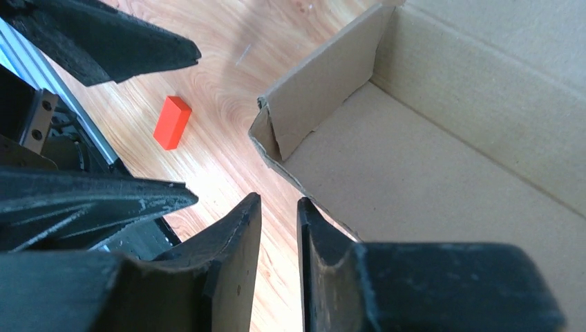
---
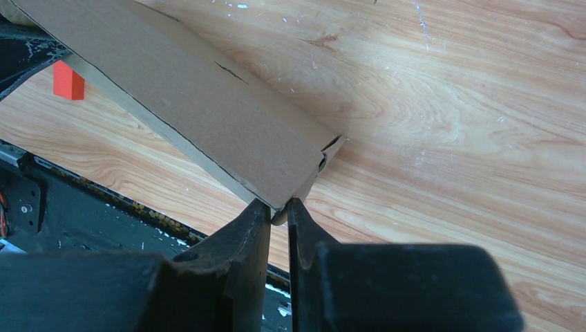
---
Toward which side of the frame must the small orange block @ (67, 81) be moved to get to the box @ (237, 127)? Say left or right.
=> right
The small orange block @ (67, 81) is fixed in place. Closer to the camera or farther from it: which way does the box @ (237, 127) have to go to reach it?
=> farther
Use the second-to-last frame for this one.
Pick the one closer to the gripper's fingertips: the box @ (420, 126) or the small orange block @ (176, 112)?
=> the box
